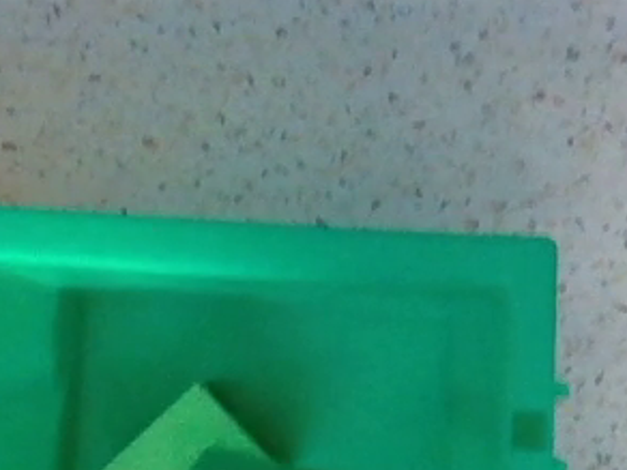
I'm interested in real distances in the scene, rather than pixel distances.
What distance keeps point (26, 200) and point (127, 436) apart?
72mm

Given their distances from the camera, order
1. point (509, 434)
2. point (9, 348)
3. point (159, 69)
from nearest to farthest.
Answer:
point (509, 434), point (9, 348), point (159, 69)

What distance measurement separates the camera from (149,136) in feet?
0.785

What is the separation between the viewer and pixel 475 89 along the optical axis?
236 mm

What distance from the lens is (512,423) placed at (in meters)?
0.147

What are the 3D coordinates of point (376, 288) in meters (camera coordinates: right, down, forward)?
(0.012, 0.010, 0.155)

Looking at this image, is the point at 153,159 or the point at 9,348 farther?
the point at 153,159

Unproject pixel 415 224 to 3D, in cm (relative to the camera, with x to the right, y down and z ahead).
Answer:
(2.8, -0.3, 23.2)

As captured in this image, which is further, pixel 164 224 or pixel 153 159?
pixel 153 159

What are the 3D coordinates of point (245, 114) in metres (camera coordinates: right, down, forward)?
(-0.019, -0.033, 0.239)

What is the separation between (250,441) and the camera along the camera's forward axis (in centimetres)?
20.7

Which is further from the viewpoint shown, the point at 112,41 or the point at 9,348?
the point at 112,41

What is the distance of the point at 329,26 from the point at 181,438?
0.120 metres

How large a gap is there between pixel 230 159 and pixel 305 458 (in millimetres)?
84

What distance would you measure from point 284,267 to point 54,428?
0.091m

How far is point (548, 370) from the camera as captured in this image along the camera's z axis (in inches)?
5.82

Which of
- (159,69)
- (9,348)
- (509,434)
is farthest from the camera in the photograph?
(159,69)

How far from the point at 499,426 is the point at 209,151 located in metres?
0.123

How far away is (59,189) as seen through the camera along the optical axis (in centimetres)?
23.8

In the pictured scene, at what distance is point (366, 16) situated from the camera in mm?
241

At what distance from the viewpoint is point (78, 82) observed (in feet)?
0.795

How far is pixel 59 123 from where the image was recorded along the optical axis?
9.49 inches

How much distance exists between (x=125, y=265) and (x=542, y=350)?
0.077 metres
